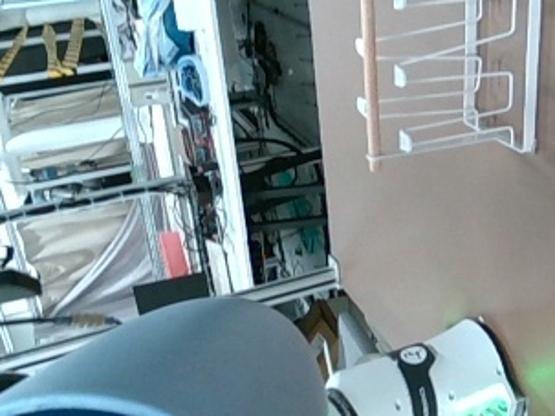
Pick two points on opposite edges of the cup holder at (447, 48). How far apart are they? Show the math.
True size ≈ 21.5 cm
Edge pixels: (358, 52), (539, 46)
Apparent size = √((539 - 358)² + (52 - 46)²) = 181 px
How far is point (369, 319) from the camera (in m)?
1.602
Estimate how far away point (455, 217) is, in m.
1.076
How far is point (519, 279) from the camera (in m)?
0.942
